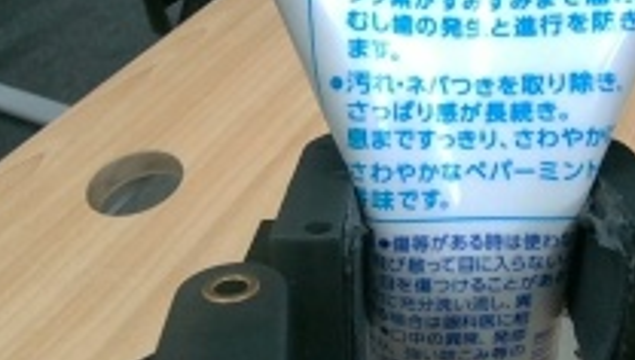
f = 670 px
Does the spot at pixel (203, 96) or the toothpaste tube near (462, 132) sit farther from the camera? Tell me briefly.
Probably the spot at pixel (203, 96).
How much distance separates the camera from the spot at pixel (337, 62)? Roughly is fine. Tell me briefly.
About 8 cm.
Who's closer to the camera, the spot at pixel (32, 129) or the spot at pixel (444, 202)? Tell me briefly.
That would be the spot at pixel (444, 202).
How far away from the viewer does the spot at pixel (245, 340) sit? Roughly is fine. Tell me briefly.
About 7 cm.
